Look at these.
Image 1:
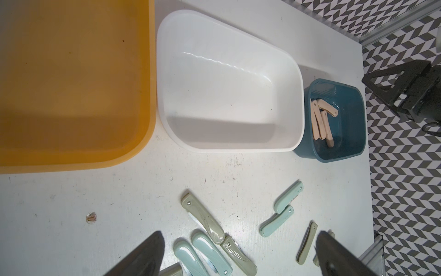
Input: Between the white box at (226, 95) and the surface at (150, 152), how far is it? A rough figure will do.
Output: 6 inches
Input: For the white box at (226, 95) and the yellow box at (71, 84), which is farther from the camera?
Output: The white box
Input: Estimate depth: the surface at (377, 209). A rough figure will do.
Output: 25 inches
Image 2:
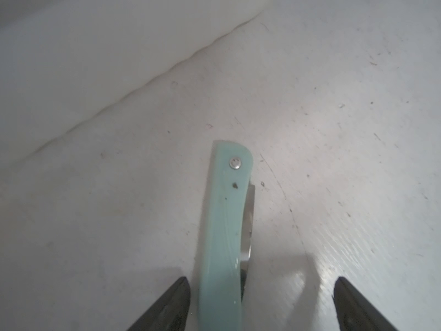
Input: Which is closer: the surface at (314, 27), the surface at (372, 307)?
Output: The surface at (372, 307)
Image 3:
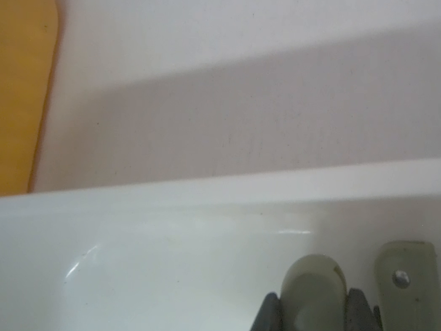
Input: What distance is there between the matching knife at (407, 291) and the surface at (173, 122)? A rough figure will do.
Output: 5 inches
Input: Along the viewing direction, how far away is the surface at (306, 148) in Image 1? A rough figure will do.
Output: 13 inches
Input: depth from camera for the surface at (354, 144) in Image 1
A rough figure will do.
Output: 18 inches
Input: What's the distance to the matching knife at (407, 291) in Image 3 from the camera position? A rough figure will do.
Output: 3 inches
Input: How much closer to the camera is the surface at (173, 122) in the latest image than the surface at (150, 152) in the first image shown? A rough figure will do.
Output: 3 inches
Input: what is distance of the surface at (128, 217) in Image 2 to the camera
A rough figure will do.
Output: 4 inches
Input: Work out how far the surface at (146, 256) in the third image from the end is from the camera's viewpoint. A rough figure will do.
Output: 3 inches
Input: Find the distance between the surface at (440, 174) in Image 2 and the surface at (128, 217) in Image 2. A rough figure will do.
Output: 8 inches
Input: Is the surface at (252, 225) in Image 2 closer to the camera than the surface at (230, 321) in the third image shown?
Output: Yes
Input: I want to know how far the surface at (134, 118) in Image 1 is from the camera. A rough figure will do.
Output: 8 inches
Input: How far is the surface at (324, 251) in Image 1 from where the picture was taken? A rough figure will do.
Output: 3 inches
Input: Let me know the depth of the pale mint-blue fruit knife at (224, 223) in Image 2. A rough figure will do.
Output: 4 inches
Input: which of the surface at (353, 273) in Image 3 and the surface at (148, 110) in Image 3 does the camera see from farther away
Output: The surface at (148, 110) in Image 3
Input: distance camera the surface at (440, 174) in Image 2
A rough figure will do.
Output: 4 inches
